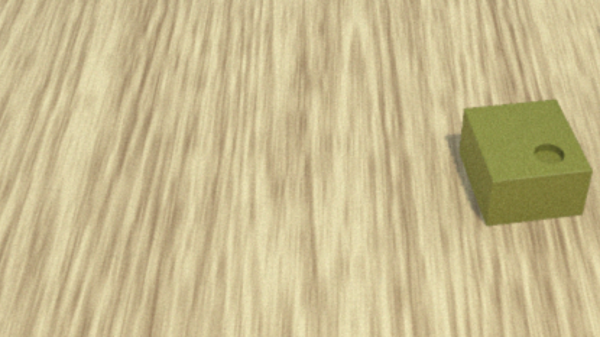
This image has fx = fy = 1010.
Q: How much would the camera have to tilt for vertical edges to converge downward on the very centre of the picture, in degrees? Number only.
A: 47
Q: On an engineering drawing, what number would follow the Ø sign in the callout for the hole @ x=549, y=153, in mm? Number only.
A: 17
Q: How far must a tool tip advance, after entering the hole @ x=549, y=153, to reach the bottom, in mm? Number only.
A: 5
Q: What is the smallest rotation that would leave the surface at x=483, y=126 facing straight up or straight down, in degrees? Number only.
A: 0
